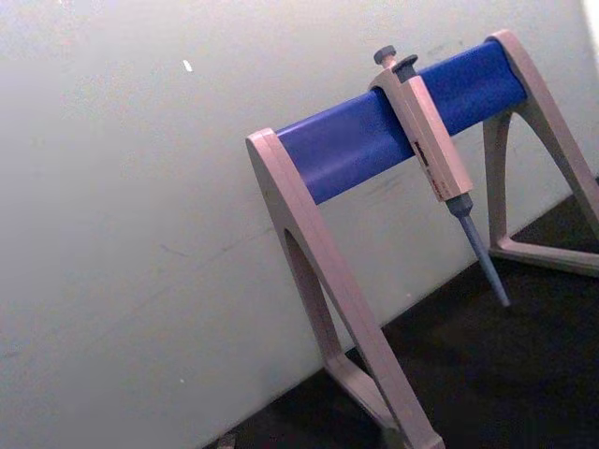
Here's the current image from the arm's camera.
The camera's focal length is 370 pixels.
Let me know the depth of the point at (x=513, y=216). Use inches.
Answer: 18.8
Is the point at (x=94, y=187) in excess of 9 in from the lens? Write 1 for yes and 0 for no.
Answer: 1
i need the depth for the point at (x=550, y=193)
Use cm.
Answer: 49.5
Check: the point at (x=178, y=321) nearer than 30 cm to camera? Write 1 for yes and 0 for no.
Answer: 0
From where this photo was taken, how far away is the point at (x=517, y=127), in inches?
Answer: 18.0
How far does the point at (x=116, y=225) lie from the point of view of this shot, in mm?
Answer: 339
